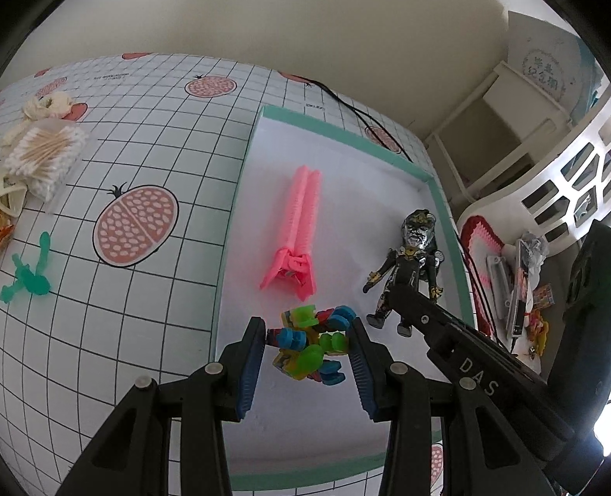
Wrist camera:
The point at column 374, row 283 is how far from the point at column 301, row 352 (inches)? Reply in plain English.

The segment joining the point at column 301, row 352 and the point at column 374, row 283 has a length of 3.7 in.

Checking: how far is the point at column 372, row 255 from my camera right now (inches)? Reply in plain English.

In this image, the depth of the point at column 372, row 255 is roughly 8.0 in.

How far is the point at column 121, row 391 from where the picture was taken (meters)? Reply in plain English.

The point at column 121, row 391 appears at a camera distance of 0.088 m.

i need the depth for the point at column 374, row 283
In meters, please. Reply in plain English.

The camera is separated from the point at column 374, row 283 by 0.176 m.

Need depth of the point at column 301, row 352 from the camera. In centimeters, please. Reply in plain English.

From where the picture was taken, the point at column 301, row 352 is about 10.3 cm away.

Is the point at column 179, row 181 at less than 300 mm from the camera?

yes

